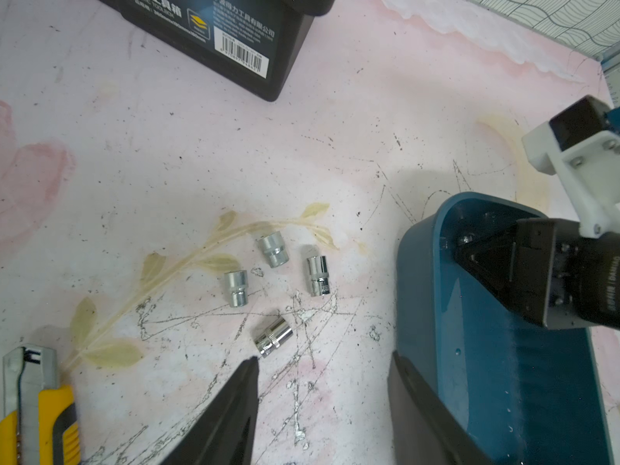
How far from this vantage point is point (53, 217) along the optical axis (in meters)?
0.177

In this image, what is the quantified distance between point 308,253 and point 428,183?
159 millimetres

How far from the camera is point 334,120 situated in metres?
0.260

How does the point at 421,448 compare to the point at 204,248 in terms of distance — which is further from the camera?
the point at 204,248

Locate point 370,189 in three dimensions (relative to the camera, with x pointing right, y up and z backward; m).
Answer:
(0.061, 0.040, -0.256)

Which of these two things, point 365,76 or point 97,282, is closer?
point 97,282

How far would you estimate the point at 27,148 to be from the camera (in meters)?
0.181

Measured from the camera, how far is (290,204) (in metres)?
0.228

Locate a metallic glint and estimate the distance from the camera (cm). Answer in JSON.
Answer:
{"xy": [464, 240], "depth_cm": 25.2}

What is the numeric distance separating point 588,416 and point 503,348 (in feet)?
0.224

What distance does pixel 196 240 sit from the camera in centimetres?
20.0

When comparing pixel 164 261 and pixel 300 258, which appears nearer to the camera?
pixel 164 261

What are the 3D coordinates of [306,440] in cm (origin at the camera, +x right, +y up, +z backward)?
(-0.2, -14.1, -19.3)

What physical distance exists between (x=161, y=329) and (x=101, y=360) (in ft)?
0.111

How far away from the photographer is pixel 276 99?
245 millimetres

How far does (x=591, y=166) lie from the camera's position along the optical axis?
16.4cm

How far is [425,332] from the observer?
0.180 metres

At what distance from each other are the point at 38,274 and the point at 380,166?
0.271m
